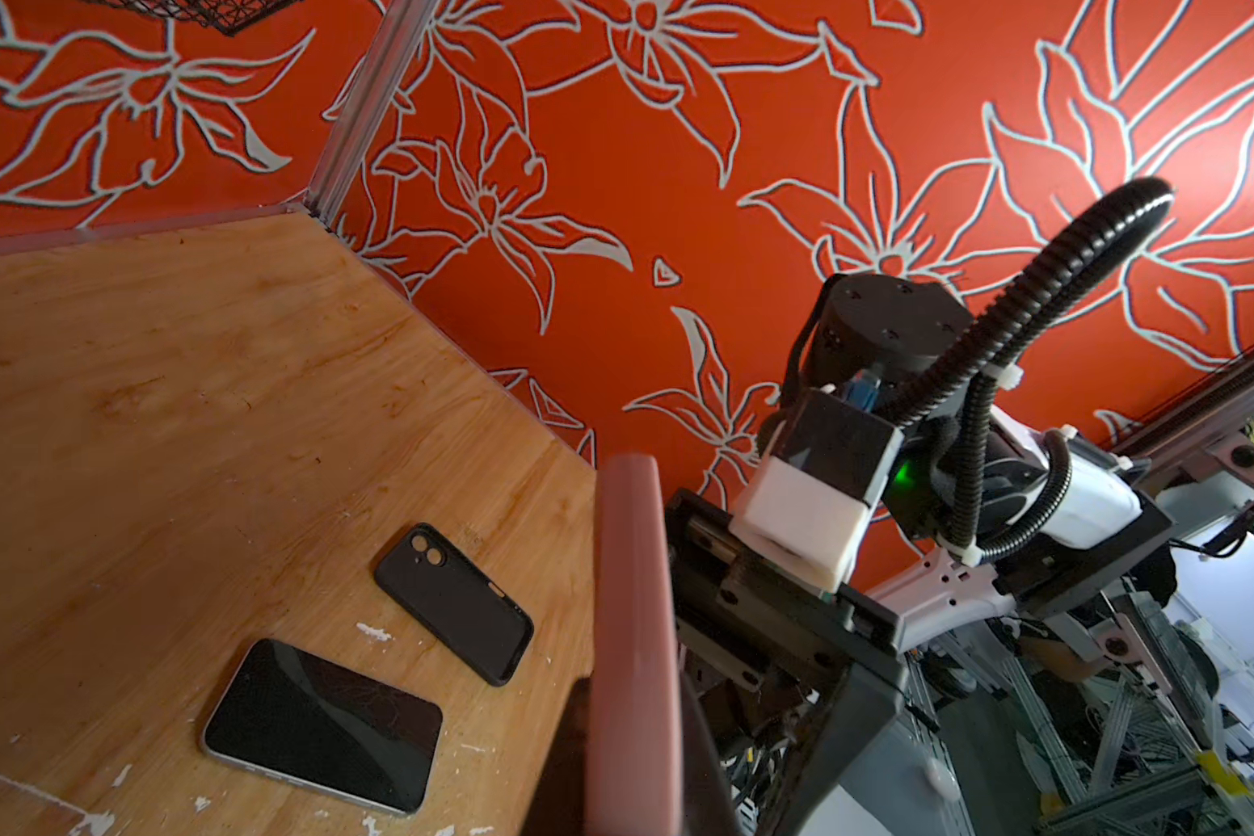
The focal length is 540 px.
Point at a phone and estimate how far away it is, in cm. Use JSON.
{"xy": [308, 723], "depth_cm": 36.5}
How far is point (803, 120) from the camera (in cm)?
64.1
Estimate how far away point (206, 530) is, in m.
0.41
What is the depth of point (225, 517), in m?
0.42
